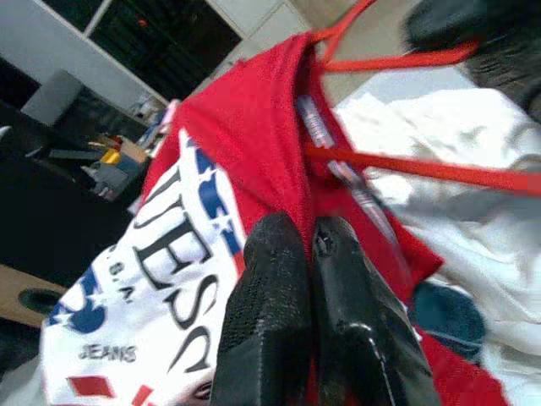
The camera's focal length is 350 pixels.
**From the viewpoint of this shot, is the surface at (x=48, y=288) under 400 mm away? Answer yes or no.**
no

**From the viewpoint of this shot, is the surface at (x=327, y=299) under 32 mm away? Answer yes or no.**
no

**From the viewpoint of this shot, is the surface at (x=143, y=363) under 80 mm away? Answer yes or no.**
no

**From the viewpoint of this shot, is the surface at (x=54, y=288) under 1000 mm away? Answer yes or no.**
yes

